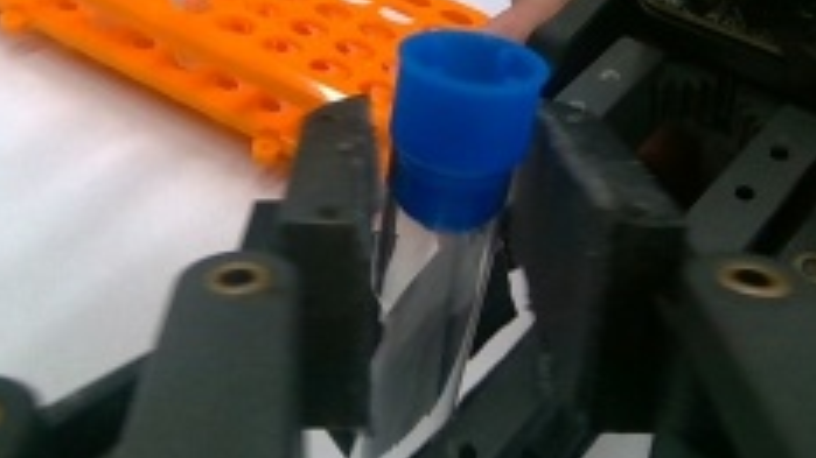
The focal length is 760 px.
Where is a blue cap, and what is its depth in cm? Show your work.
Location: (443, 176)
Edges: (451, 227), (478, 33)
Span in pixels = sqrt((478 - 451)^2 + (227 - 33)^2) = 196 px
Real span: about 2.3 cm
Depth = focal length * real span / span in pixels = 760 * 2.3 / 196 = 8.9 cm
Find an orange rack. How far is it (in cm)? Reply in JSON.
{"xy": [288, 47], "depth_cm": 31.4}
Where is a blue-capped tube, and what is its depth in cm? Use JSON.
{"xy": [443, 253], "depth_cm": 8.9}
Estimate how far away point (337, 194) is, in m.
0.079
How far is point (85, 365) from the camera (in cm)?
23.0
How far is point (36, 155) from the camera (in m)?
0.297
